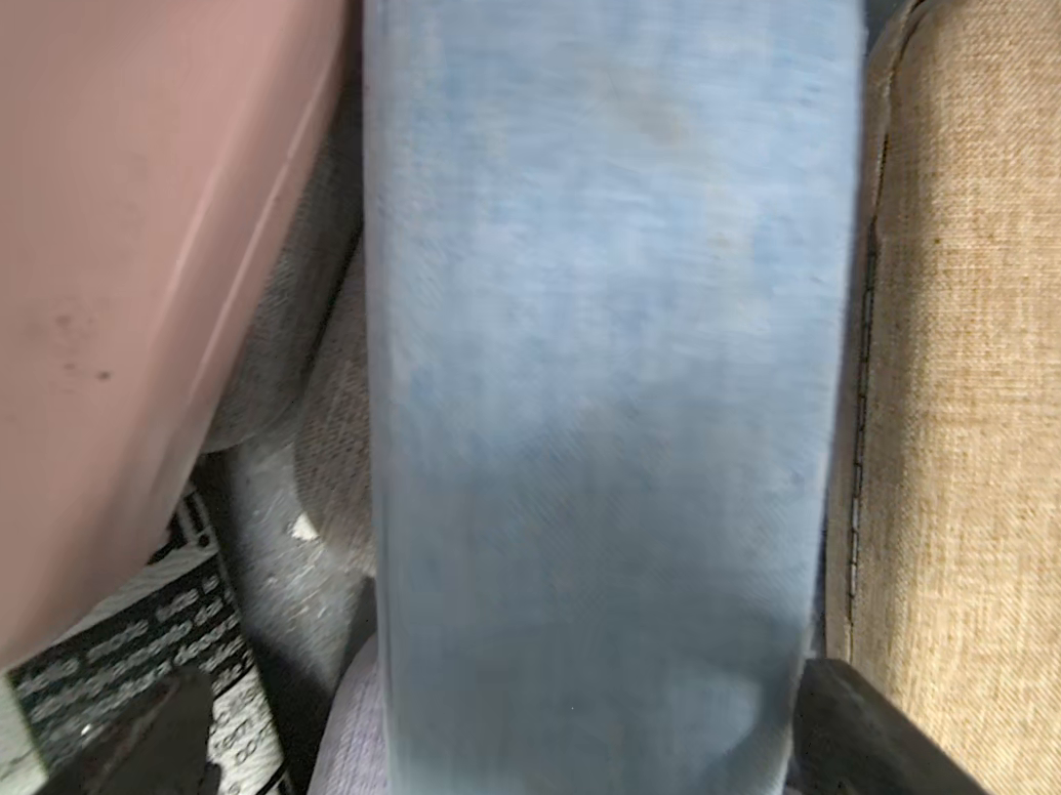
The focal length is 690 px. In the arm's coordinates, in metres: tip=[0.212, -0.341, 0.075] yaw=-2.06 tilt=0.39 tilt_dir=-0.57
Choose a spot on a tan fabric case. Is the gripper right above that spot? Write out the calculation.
Tan fabric case: pixel (1058, 83)
Going straight down, the gripper lands at: (506, 716)
Offset right in the image ≈ 0.091 m
Offset up in the image ≈ 0.086 m
Image right, in the arm's axes = (cos(yaw), sin(yaw)) = (cos(-2.06), sin(-2.06)) = (-0.470, -0.883)
Image up, in the arm's axes = (-sin(yaw), cos(yaw)) = (0.883, -0.470)
Move = offset right × image right + offset up × image up = 0.091 × (-0.470, -0.883) + 0.086 × (0.883, -0.470) = (0.033, -0.121) m
New position = tip + move = (0.212, -0.341) + (0.033, -0.121) = (0.245, -0.462) m
Distance to move = √(0.033² + (-0.121)²) = 0.125 m
Lined up (within 0.02 m)? 0.125 ≥ 0.02, so no
